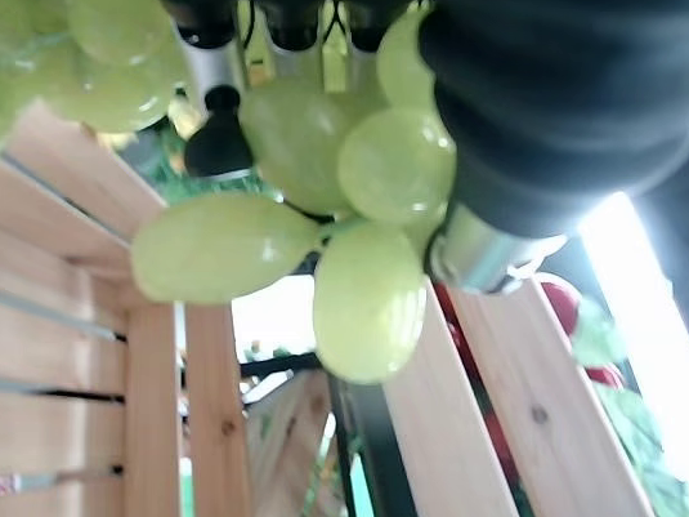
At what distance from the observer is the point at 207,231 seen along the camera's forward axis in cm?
11.0

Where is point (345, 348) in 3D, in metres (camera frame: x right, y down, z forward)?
(0.000, 0.024, 0.107)

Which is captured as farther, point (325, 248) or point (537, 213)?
point (325, 248)

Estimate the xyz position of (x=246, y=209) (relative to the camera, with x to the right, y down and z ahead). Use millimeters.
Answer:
(-27, -14, 113)

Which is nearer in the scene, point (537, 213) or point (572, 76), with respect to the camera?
point (572, 76)

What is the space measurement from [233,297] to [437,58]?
0.273 feet

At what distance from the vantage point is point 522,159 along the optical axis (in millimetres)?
60

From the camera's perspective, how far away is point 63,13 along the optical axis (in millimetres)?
116

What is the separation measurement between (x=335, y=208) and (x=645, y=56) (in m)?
0.08

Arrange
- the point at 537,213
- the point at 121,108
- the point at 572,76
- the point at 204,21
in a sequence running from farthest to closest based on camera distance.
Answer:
the point at 121,108 > the point at 204,21 > the point at 537,213 > the point at 572,76

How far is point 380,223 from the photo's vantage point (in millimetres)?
109

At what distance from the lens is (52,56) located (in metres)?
0.12

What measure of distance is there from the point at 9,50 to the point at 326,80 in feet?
0.30

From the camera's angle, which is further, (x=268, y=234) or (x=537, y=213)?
(x=268, y=234)

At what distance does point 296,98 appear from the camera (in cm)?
10.8

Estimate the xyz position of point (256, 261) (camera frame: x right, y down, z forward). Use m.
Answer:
(-0.024, 0.001, 0.112)

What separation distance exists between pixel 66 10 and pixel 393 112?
9.8cm

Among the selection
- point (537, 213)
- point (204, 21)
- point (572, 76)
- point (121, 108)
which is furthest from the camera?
point (121, 108)

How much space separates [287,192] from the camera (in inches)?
4.56

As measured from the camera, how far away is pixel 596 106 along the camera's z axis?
0.158 ft

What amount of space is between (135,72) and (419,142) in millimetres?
96

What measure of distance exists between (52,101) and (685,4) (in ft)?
0.51

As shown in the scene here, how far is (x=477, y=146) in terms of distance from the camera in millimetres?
64
